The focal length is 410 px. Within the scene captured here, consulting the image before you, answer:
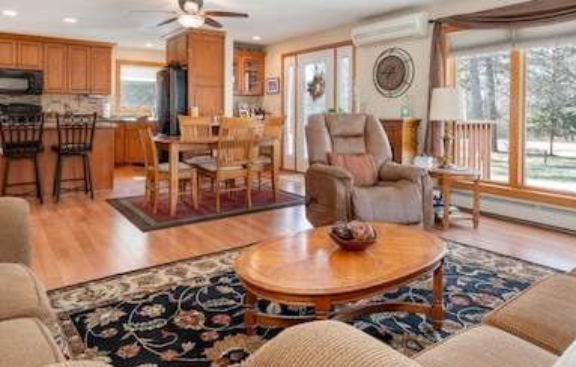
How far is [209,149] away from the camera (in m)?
4.75

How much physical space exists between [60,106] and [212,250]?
18.4 feet

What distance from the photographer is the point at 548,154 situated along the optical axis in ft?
12.8

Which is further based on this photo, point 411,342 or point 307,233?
point 307,233

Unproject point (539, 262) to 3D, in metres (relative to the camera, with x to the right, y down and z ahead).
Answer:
(1.72, 0.52, 2.89)

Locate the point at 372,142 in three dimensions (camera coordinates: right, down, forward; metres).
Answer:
(0.75, -0.39, 3.65)

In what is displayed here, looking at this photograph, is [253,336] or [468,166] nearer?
[253,336]

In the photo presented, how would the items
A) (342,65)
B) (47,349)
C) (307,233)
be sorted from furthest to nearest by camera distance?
(342,65)
(307,233)
(47,349)

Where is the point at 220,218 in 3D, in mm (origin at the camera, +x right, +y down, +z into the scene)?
(-645, 315, 3976)

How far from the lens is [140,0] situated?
4356mm

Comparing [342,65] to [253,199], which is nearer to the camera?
[253,199]

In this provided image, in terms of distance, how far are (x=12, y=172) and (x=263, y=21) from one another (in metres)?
3.55

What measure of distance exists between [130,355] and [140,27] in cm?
520

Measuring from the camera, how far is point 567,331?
1169 millimetres

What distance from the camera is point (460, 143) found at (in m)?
4.51

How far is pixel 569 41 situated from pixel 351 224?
119 inches

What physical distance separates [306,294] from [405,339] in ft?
2.10

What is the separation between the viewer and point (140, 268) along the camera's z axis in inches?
107

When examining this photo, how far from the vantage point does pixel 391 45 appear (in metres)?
5.00

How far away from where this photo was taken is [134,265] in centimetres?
278

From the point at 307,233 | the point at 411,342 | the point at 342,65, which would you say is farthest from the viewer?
the point at 342,65

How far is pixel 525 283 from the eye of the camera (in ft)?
8.27

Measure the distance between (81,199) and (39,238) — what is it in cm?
151
